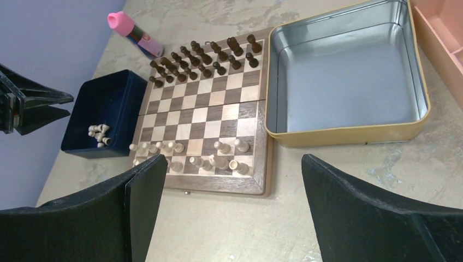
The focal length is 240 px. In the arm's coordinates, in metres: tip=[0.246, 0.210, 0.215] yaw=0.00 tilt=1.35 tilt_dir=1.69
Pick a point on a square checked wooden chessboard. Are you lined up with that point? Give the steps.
Square checked wooden chessboard: at (198, 112)
Spot straight below the gripper: (306, 202)
Error right in the picture ≈ -0.161 m
Error up in the picture ≈ 0.163 m
Picture right, in the arm's axes = (cos(yaw), sin(yaw)) = (cos(0.00), sin(0.00)) = (1.000, 0.000)
Picture up, in the arm's axes = (-sin(yaw), cos(yaw)) = (0.000, 1.000)
Move = error right × picture right + error up × picture up = -0.161 × (1.000, 0.000) + 0.163 × (0.000, 1.000) = (-0.161, 0.163) m
Target = tip + move = (0.246, 0.210) + (-0.161, 0.163) = (0.085, 0.373) m
Length of the move = √((-0.161)² + 0.163²) = 0.229 m
Lined up (within 0.02 m)? 0.229 ≥ 0.02, so no
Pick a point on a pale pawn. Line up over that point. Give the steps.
Pale pawn: at (238, 166)
Spot straight below the gripper: (306, 202)
Error right in the picture ≈ -0.073 m
Error up in the picture ≈ 0.046 m
Picture right, in the arm's axes = (cos(yaw), sin(yaw)) = (cos(0.00), sin(0.00)) = (1.000, 0.000)
Picture up, in the arm's axes = (-sin(yaw), cos(yaw)) = (0.000, 1.000)
Move = error right × picture right + error up × picture up = -0.073 × (1.000, 0.000) + 0.046 × (0.000, 1.000) = (-0.073, 0.046) m
Target = tip + move = (0.246, 0.210) + (-0.073, 0.046) = (0.173, 0.256) m
Length of the move = √((-0.073)² + 0.046²) = 0.086 m
Lined up already (within 0.02 m)? 0.086 ≥ 0.02, so no
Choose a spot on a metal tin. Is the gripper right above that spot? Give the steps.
Metal tin: at (348, 97)
Spot straight below the gripper: (306, 202)
Error right in the picture ≈ 0.078 m
Error up in the picture ≈ 0.139 m
Picture right, in the arm's axes = (cos(yaw), sin(yaw)) = (cos(0.00), sin(0.00)) = (1.000, 0.000)
Picture up, in the arm's axes = (-sin(yaw), cos(yaw)) = (0.000, 1.000)
Move = error right × picture right + error up × picture up = 0.078 × (1.000, 0.000) + 0.139 × (0.000, 1.000) = (0.078, 0.139) m
Target = tip + move = (0.246, 0.210) + (0.078, 0.139) = (0.324, 0.349) m
Length of the move = √(0.078² + 0.139²) = 0.159 m
Lined up (within 0.02 m)? 0.159 ≥ 0.02, so no
